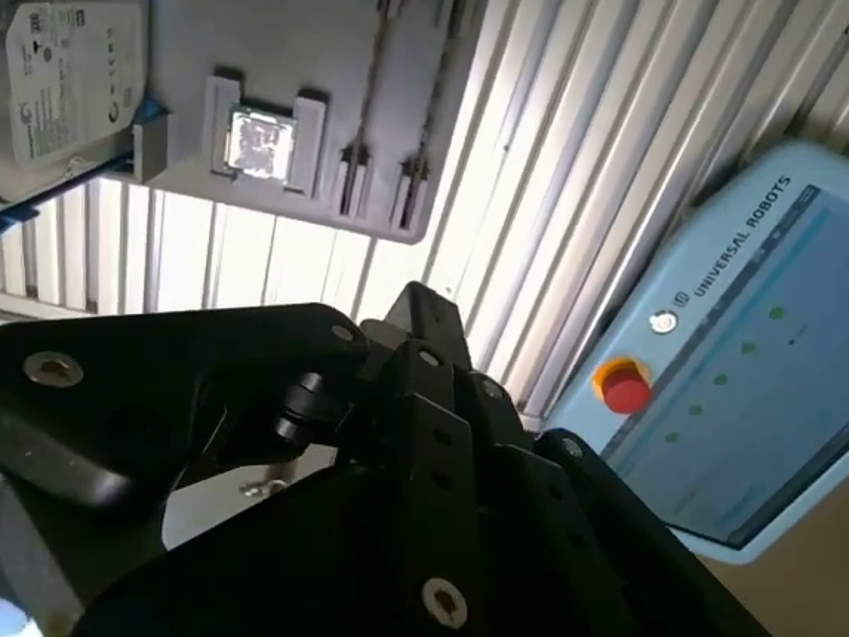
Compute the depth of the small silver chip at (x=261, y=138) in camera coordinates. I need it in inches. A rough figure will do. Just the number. 13
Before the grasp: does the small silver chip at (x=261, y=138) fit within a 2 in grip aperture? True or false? true
